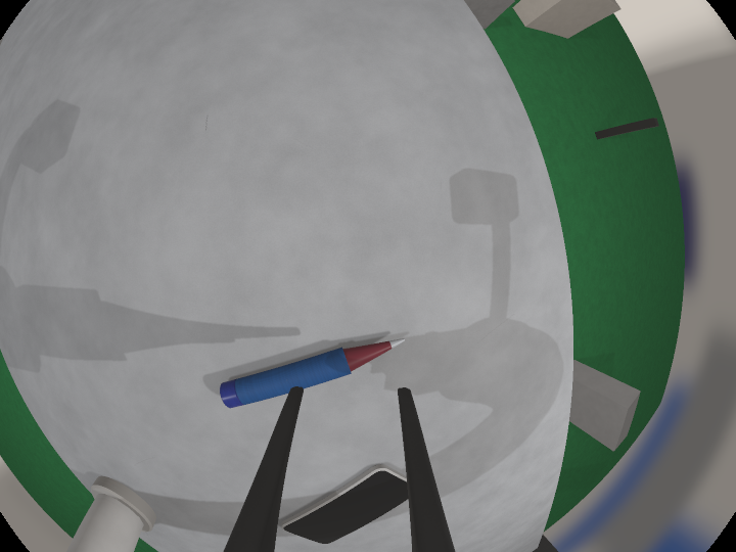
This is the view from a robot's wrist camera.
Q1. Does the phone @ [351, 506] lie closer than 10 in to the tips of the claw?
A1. yes

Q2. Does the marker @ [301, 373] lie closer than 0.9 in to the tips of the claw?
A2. no

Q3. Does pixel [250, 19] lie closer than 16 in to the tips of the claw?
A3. yes

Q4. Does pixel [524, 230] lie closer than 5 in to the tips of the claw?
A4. no

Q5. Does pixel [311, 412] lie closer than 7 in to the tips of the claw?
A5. yes

